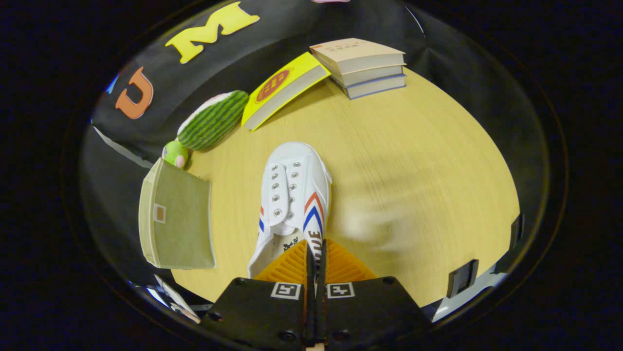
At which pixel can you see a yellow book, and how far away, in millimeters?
(282, 90), 301 millimeters

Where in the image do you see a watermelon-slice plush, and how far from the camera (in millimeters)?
[214, 119], 356 millimeters

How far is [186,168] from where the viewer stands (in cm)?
47.0

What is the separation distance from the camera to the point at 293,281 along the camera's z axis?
0.076 meters

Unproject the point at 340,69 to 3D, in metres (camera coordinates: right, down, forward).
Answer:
(0.052, -0.254, 0.248)

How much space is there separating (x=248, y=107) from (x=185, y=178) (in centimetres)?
29.3

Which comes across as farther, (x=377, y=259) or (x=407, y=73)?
(x=407, y=73)

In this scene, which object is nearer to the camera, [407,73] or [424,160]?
[424,160]

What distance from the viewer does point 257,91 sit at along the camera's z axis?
0.406m

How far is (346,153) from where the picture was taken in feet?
0.919

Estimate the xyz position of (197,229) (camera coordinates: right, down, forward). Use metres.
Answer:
(-0.285, 0.146, 0.272)

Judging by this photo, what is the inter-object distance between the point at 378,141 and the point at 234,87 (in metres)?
0.625

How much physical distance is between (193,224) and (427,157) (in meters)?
0.519

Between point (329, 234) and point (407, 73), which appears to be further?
point (407, 73)

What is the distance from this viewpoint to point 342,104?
1.112ft

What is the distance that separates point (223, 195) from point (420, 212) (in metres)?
0.409

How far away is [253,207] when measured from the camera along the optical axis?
0.950 feet

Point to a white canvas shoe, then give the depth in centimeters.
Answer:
(292, 200), 16.5 centimeters

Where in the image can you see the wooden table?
(413, 161)

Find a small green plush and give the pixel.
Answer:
(175, 153)

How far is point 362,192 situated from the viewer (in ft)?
0.792

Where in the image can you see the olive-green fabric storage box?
(177, 219)

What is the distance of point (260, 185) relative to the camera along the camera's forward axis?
30.8 centimetres
